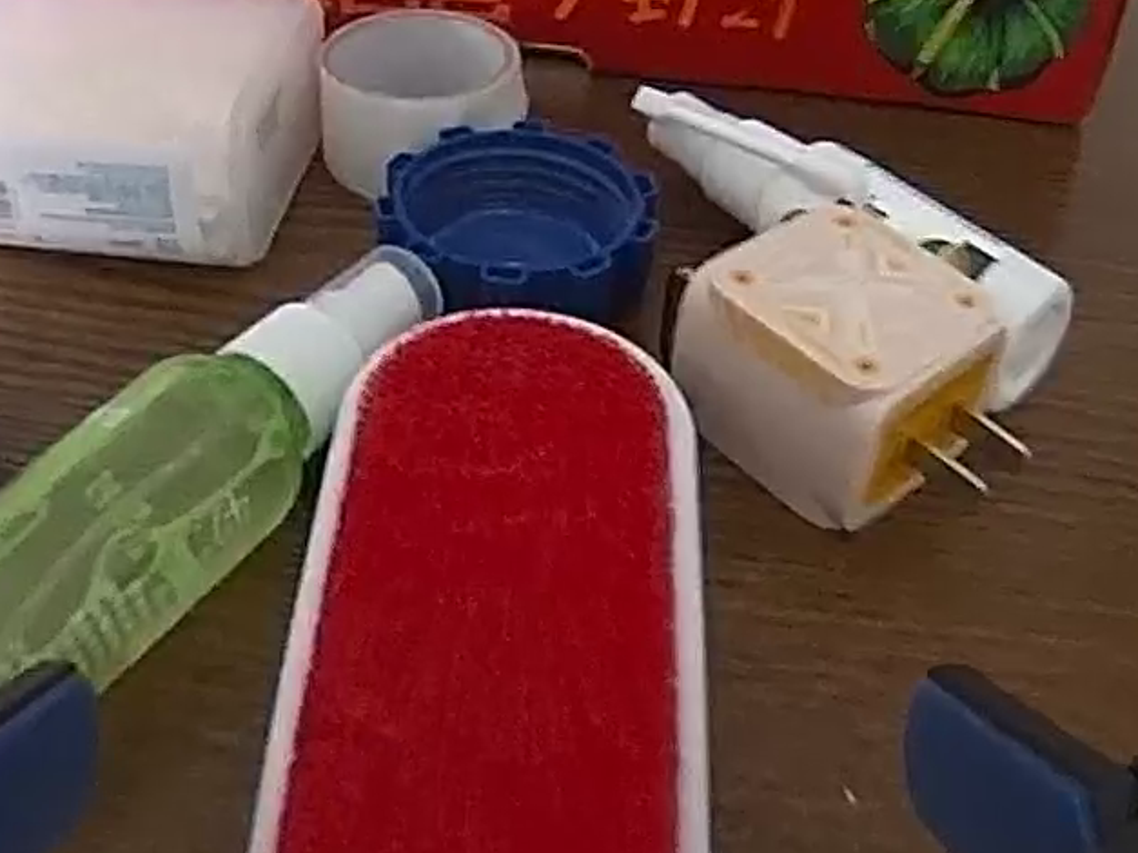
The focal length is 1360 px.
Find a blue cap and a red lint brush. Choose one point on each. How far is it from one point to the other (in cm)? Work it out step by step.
Blue cap: at (514, 213), depth ≈ 26.2 cm
Red lint brush: at (489, 683), depth ≈ 16.5 cm
Offset in the image plane ≈ 6.9 cm
Depth offset = 26.2 - 16.5 = 9.7 cm
Distance = √(offset in the image plane² + depth offset²) = √(6.9² + 9.7²) = 11.9 cm
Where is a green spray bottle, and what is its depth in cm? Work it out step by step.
Position in the image: (89, 501)
Edges: (61, 437), (199, 603)
Size in the image = √((199 - 61)² + (603 - 437)²) = 216 px
Real size ≈ 3.2 cm
Depth = focal length · real size / size in the image = 1360 · 3.2 / 216 = 20.1 cm
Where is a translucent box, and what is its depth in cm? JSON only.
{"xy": [89, 113], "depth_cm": 24.9}
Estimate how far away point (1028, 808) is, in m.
0.11
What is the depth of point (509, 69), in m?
0.28
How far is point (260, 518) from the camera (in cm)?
20.4
